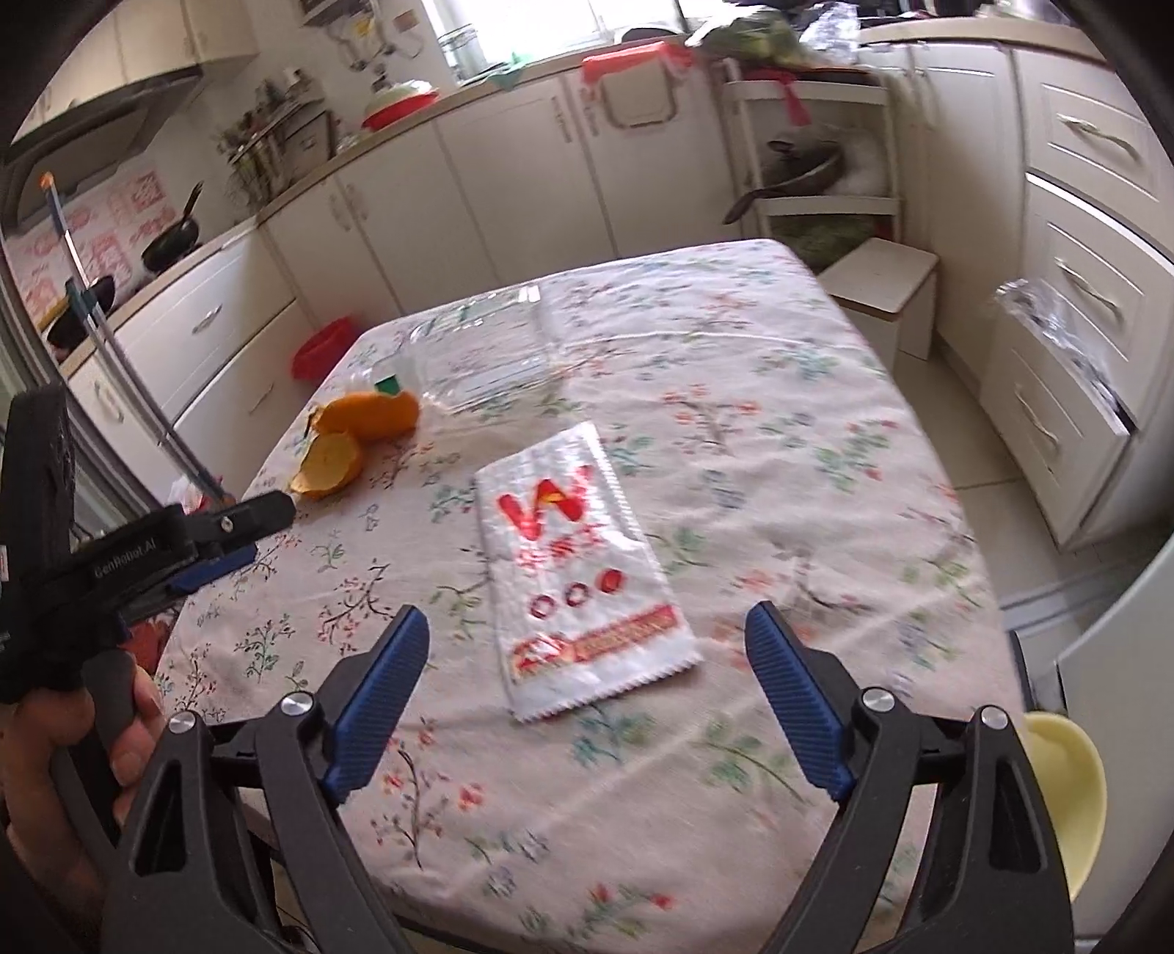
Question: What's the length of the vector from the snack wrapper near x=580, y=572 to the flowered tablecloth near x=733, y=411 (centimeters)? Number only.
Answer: 11.7

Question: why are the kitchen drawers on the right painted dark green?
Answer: they aren't, they're white.

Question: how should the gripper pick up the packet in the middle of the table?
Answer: close the jaws gently on its two long sides so the thin packet bunches up a little, then lift.

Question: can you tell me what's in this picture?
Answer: a kitchen with a cloth-covered table holding a white and red packet, some orange peel or fruit and a clear plastic container, with black and blue grippers reaching in.

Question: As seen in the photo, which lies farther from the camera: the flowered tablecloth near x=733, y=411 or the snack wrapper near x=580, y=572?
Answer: flowered tablecloth

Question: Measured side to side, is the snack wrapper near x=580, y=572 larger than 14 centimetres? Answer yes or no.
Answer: No.

